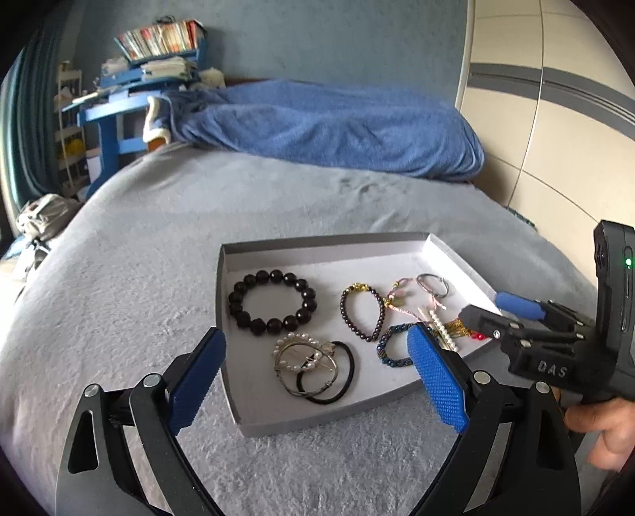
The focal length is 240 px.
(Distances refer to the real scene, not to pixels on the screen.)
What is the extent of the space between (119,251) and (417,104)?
47.08 inches

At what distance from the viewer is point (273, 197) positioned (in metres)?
0.460

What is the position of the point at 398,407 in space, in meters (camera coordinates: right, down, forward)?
(0.064, 0.114, 0.161)

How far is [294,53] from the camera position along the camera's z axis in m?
1.159

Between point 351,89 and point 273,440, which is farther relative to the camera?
point 351,89

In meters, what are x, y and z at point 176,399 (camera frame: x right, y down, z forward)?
(-0.045, 0.044, 0.060)

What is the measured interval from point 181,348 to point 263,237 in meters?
0.205

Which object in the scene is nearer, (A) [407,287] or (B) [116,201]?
(A) [407,287]

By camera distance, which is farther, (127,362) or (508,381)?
(508,381)

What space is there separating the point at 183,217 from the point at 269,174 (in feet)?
0.951

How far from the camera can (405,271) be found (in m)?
0.310

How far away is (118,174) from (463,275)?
73.5 centimetres

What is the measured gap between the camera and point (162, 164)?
52.6cm

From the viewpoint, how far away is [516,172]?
3.542 ft

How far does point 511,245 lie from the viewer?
1.536 feet

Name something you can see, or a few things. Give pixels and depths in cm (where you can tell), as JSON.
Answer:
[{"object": "wardrobe", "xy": [556, 119]}, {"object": "black bead bracelet", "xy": [272, 301]}, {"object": "blue blanket", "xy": [337, 123], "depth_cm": 80.2}, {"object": "grey blanket", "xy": [139, 278], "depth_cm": 23.0}, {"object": "shallow white tray", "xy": [318, 248], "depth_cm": 29.2}, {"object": "dark purple bead bracelet", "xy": [362, 312]}]

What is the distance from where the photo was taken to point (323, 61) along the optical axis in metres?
1.221

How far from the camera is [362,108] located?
89.3 centimetres
